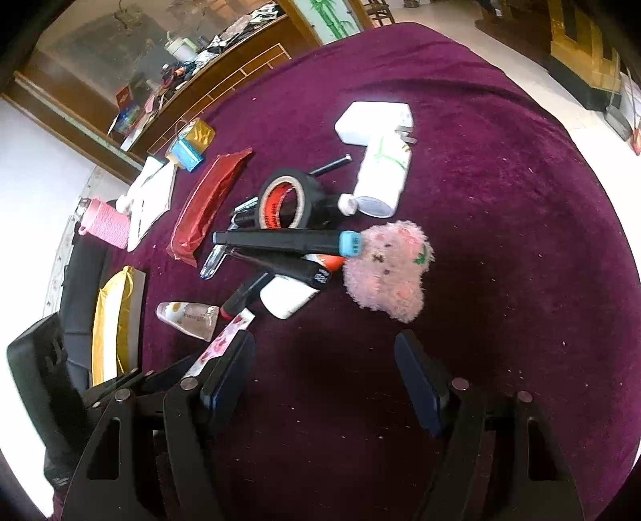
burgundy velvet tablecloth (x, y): (501, 200)
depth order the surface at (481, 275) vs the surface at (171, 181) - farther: the surface at (171, 181)
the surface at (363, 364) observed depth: 144 millimetres
